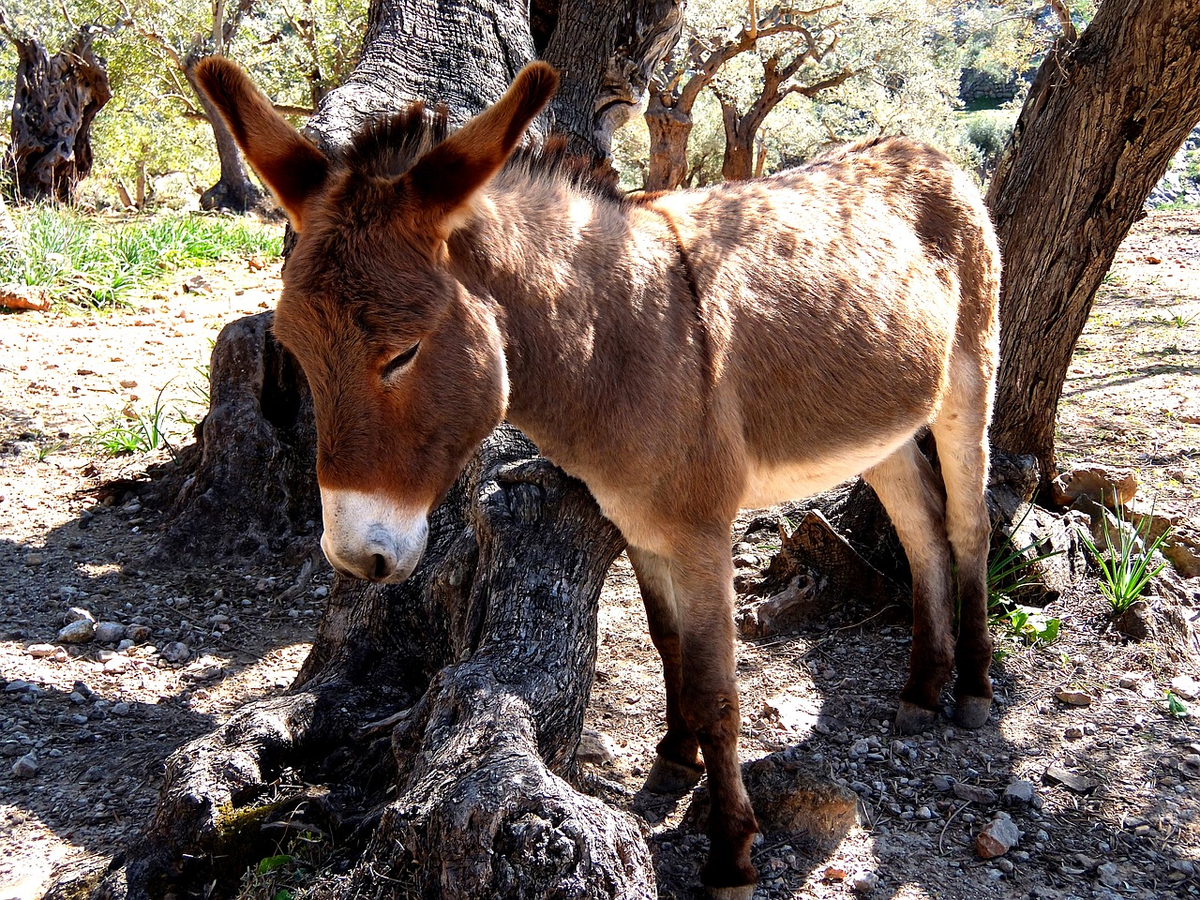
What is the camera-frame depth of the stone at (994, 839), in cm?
269.1
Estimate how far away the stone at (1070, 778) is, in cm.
297.1
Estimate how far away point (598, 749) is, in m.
3.105
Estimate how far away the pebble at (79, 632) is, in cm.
363.3
